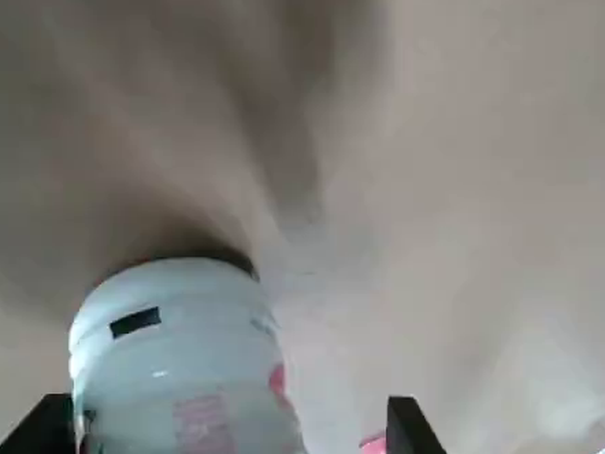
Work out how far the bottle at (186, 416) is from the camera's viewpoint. 4.9 inches.
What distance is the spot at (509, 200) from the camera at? 7.1 inches.
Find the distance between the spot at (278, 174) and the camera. 5.5 inches.
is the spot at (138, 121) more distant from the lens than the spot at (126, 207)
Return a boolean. False
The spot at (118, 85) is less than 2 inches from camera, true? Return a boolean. False
